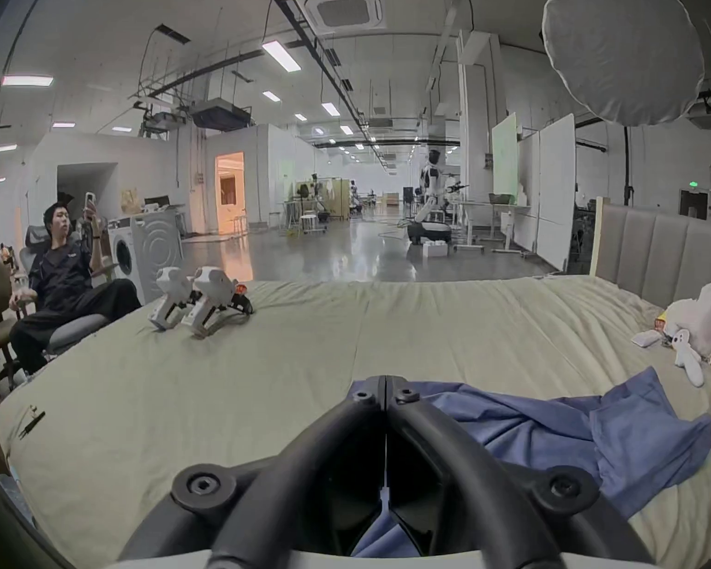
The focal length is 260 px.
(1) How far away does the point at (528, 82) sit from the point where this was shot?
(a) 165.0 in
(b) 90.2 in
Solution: (a)
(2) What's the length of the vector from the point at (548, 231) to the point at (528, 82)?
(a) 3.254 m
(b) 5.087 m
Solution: (b)
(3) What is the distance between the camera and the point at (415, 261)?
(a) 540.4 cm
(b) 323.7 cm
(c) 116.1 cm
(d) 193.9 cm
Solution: (b)
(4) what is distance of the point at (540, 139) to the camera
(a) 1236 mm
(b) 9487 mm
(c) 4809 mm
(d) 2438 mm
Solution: (d)
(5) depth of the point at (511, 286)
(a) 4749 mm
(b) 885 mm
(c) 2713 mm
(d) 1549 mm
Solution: (b)
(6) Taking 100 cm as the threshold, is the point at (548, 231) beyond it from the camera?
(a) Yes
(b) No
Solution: (a)
